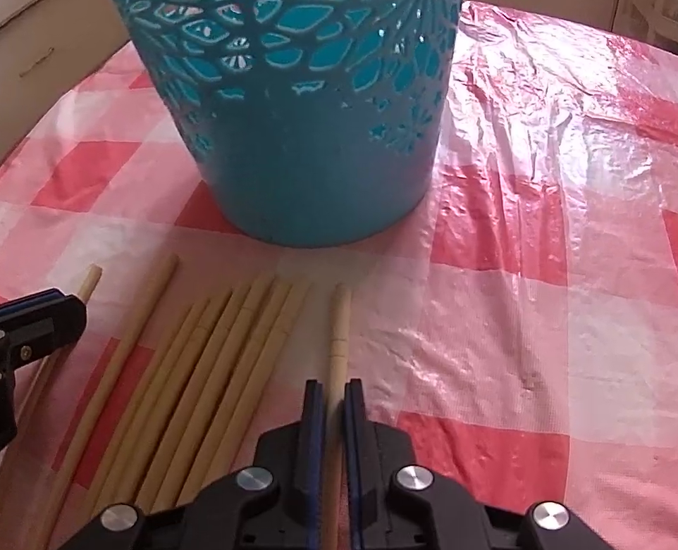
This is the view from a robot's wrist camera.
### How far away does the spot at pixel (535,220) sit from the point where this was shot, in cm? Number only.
16.5

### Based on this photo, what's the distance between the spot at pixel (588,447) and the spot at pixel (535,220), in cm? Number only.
9.3

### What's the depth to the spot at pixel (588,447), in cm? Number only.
11.1

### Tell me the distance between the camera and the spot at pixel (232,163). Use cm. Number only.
13.5

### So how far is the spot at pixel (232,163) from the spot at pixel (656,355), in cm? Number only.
16.3

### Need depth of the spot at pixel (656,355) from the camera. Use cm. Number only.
12.4

